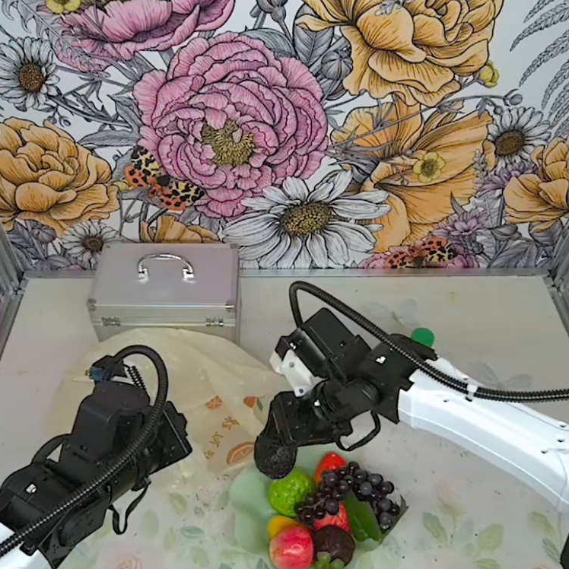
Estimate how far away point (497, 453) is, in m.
0.522
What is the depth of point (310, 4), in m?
0.879
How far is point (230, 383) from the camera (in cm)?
89.7
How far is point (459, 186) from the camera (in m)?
1.127
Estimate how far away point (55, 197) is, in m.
1.144
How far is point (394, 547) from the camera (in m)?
0.872
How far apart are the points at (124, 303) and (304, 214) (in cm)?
41.4
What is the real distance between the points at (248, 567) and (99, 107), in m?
0.794
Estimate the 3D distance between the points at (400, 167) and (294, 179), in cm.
20.3
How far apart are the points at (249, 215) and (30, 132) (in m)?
0.430
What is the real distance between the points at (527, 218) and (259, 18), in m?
0.673
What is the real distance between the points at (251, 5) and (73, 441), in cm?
70.5
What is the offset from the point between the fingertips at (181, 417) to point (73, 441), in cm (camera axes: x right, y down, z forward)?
-7.2, -1.0, -21.4
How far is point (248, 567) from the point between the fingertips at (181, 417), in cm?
26.3
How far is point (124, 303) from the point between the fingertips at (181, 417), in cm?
30.8
